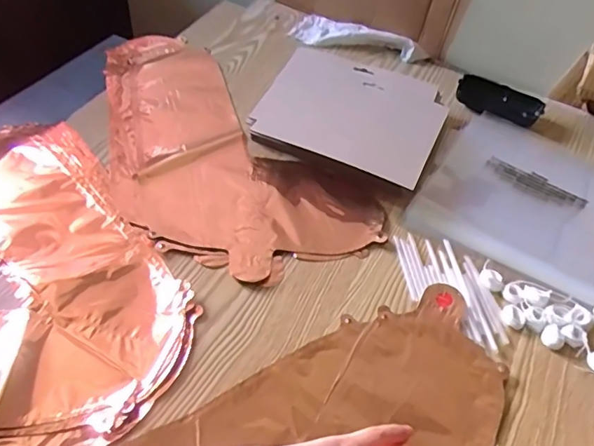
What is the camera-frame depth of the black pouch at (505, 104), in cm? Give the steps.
Opposite edges: (458, 83), (543, 113)
Real size across the view ≈ 12.4 cm
Size in the image = sqrt((543 - 458)^2 + (113 - 83)^2) = 90 px
Focal length ≈ 510 px
Depth = focal length * real size / size in the image = 510 * 12.4 / 90 = 70.3 cm
